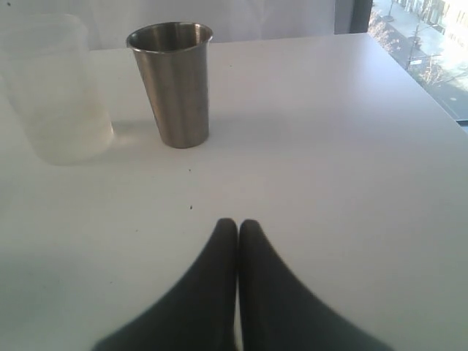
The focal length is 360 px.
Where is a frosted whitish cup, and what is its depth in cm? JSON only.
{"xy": [54, 91], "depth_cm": 36.9}
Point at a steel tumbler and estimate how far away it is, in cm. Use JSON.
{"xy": [172, 82], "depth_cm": 36.6}
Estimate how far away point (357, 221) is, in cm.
32.0
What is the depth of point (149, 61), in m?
0.352
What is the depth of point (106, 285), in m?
0.284
